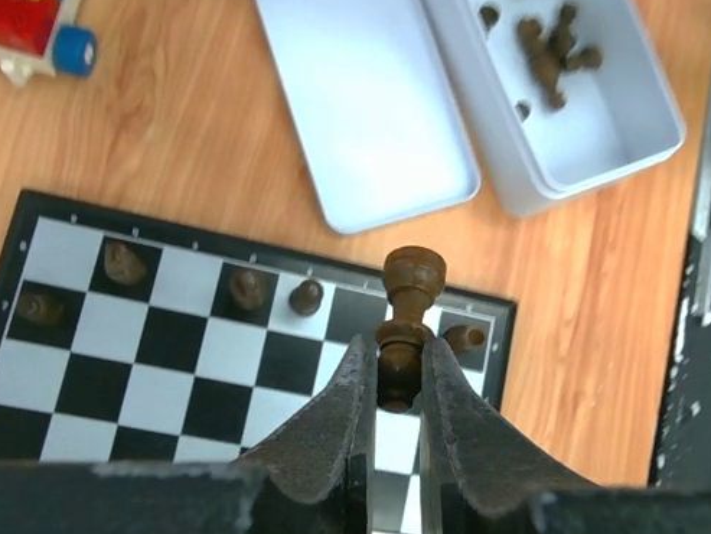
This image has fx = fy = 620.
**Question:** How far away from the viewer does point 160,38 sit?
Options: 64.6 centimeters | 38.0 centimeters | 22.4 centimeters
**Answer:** 38.0 centimeters

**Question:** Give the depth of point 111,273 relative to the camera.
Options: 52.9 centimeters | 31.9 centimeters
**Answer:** 31.9 centimeters

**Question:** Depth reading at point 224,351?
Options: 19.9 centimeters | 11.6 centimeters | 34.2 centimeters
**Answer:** 34.2 centimeters

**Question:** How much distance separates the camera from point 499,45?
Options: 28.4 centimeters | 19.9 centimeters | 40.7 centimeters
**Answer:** 40.7 centimeters

